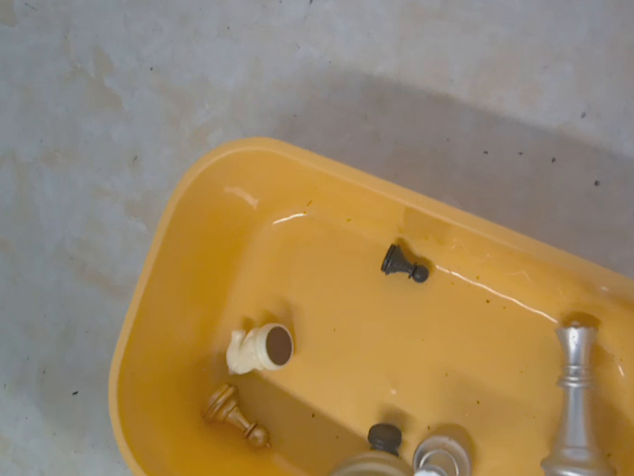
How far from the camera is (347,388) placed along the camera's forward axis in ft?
0.817

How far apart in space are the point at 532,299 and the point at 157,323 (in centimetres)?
18.8

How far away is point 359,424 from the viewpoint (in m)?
0.243

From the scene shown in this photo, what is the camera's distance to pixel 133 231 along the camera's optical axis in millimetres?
332

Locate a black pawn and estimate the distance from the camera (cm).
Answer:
[406,263], 23.2 cm

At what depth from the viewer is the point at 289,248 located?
10.90 inches

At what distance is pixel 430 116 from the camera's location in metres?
0.256

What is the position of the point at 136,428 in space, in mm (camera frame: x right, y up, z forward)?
(-86, -87, 225)

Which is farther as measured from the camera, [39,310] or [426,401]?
[39,310]

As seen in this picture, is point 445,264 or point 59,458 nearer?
point 445,264

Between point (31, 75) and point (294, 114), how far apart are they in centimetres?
22.5

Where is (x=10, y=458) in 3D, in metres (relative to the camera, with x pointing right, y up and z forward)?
(-0.223, -0.153, 0.351)

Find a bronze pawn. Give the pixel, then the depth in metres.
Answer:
(233, 416), 0.261 metres

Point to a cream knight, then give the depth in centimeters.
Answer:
(256,349), 25.2 centimeters

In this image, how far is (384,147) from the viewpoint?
0.265m

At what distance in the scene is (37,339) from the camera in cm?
35.5

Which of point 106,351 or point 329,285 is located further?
point 106,351

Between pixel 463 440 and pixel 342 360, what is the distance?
0.252ft

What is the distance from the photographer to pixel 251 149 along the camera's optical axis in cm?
22.2

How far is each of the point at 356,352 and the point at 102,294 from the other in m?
0.190
